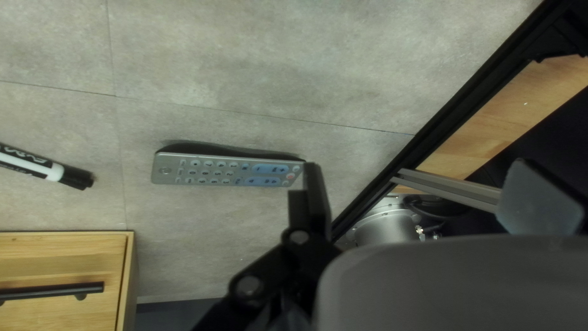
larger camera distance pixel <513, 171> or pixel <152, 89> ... Pixel <152, 89>.
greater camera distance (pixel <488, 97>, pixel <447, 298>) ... Pixel <488, 97>.
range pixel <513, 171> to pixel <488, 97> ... 7.7 inches.
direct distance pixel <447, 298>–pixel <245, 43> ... 8.6 inches.
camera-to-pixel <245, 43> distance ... 9.5 inches.
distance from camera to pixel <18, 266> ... 14.8 inches.
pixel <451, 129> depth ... 13.4 inches.
